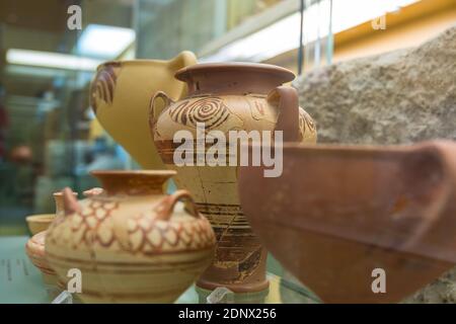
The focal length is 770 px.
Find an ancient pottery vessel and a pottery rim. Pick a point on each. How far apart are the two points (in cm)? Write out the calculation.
Ancient pottery vessel: at (220, 182), depth ~ 89.3 cm
Pottery rim: at (235, 67), depth ~ 91.8 cm
Gap in the image plane ~ 13.7 cm
Depth gap = 91.8 - 89.3 = 2.5 cm
Total distance = sqrt(gap in the image plane**2 + depth gap**2) = sqrt(13.7**2 + 2.5**2) = 13.9 cm
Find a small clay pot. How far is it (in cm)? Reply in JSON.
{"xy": [131, 240], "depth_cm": 74.3}
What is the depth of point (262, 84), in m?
0.932
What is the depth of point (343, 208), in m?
0.682
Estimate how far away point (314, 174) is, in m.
0.694
